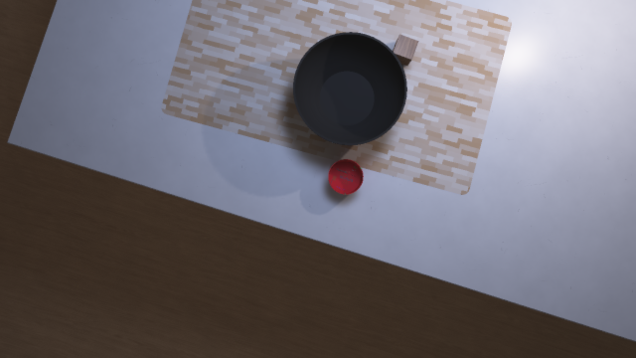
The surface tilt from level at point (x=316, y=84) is 44°.
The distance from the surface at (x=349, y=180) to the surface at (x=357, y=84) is 19.8 cm.
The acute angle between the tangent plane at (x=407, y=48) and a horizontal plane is 0°.
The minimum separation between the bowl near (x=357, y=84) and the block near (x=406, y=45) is 2.3 cm.
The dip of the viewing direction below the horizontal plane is 88°.
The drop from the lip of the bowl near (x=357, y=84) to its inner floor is 7.8 cm.
